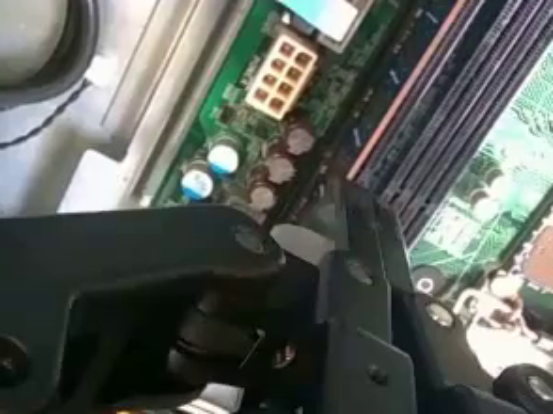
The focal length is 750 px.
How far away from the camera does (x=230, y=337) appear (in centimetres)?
10.9

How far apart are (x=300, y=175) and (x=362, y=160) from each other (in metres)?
0.030

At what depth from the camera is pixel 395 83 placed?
163mm

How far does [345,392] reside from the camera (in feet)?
0.278

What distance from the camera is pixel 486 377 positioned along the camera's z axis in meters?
0.113

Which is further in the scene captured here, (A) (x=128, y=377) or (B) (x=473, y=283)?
(B) (x=473, y=283)

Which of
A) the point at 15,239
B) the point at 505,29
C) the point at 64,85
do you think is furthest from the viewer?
the point at 64,85

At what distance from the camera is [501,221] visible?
0.679 ft

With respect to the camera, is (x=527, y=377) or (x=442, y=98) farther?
(x=442, y=98)

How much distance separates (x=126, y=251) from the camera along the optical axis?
98 millimetres

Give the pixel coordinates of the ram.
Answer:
(450, 31)

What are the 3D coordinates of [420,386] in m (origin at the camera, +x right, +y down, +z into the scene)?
(0.021, 0.026, 0.104)

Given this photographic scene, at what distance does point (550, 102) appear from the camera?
19.3 centimetres

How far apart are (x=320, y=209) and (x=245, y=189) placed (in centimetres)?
4.7

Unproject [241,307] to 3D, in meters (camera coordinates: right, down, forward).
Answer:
(-0.005, 0.015, 0.111)

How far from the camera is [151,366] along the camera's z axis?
4.09 inches

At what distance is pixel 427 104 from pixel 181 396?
0.113 m
